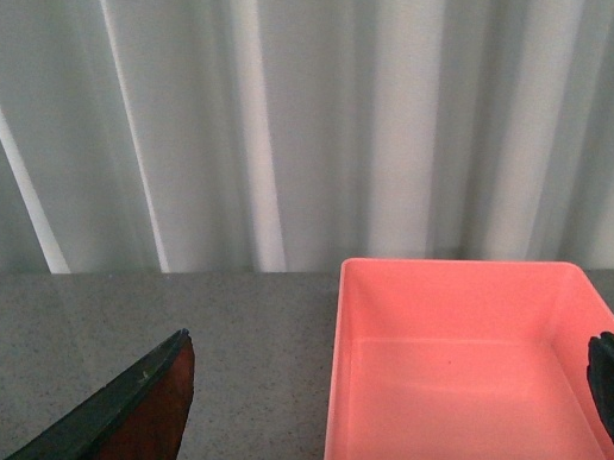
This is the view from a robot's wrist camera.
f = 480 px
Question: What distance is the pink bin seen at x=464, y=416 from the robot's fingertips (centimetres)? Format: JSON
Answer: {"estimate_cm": 39}

